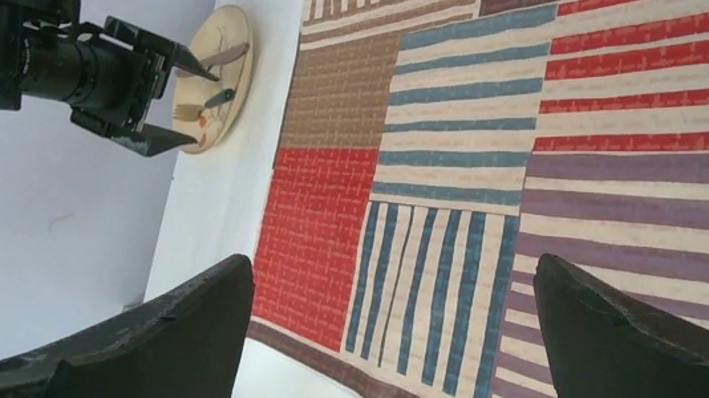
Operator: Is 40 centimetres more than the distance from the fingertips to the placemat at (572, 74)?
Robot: yes
